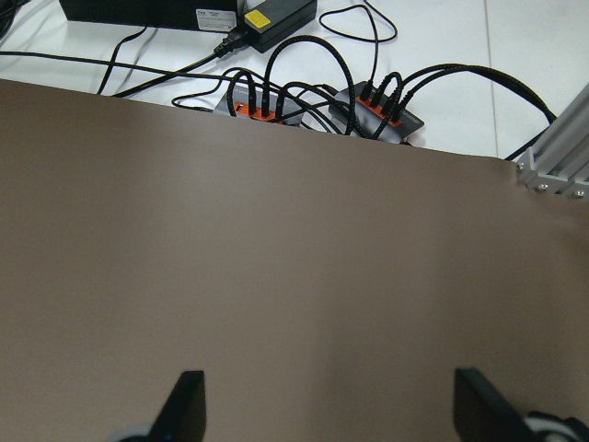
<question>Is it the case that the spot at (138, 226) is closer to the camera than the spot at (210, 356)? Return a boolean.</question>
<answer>False</answer>
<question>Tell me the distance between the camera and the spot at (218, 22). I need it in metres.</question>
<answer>0.546</answer>
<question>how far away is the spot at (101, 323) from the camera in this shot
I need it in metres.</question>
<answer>0.311</answer>
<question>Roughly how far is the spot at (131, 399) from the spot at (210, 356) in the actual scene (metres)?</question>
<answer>0.057</answer>
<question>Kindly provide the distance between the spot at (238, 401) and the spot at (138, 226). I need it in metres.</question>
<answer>0.160</answer>
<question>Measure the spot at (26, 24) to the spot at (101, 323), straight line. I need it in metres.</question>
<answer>0.455</answer>
